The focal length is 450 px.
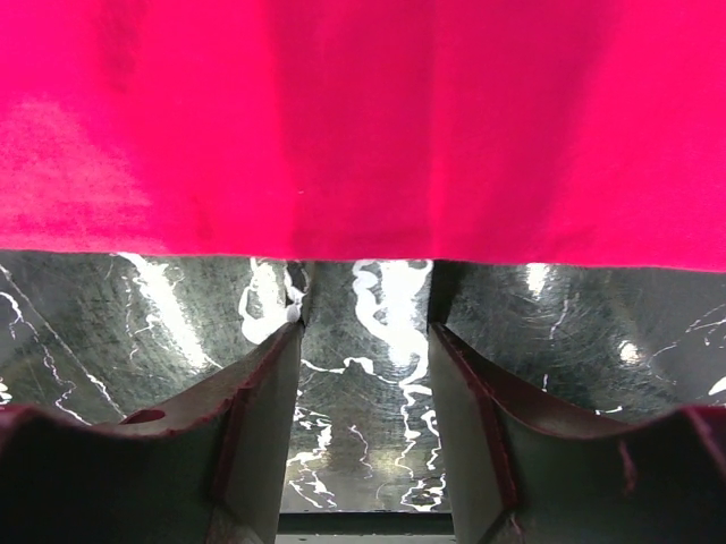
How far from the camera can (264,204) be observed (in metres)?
0.113

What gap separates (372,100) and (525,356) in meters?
0.108

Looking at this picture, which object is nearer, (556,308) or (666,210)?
(666,210)

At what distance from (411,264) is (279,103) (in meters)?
0.057

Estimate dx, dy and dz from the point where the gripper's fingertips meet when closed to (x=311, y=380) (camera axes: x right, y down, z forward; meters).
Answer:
(-0.020, 0.021, 0.022)

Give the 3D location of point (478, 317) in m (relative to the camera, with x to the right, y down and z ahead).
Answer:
(0.036, 0.013, 0.145)

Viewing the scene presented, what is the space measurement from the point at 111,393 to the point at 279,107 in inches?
5.84

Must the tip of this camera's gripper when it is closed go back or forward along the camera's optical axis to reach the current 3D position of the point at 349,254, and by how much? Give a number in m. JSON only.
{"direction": "back", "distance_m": 0.025}

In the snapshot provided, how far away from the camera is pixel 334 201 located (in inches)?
4.42

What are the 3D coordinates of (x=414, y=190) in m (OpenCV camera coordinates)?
(0.012, -0.021, 0.110)

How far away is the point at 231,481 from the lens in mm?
77

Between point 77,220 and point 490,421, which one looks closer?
point 490,421

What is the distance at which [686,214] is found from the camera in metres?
0.113

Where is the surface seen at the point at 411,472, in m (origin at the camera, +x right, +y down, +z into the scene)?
(0.023, 0.102, 0.230)

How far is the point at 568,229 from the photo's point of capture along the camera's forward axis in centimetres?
11.7

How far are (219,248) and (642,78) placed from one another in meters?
0.108

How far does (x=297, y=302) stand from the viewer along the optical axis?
5.53 inches

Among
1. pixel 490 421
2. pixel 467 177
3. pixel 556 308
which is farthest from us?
pixel 556 308

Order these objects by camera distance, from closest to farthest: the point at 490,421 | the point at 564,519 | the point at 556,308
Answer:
the point at 564,519
the point at 490,421
the point at 556,308

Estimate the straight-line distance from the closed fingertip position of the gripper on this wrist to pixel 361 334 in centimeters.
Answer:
0.2

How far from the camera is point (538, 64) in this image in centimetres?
8.9

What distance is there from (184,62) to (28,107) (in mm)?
38

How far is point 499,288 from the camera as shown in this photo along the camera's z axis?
5.32 inches

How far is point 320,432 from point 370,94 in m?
0.155

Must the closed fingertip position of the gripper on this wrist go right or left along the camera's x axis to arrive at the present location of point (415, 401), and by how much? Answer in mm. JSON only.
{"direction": "right", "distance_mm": 21}

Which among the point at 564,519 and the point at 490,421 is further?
the point at 490,421

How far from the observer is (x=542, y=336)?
0.151m
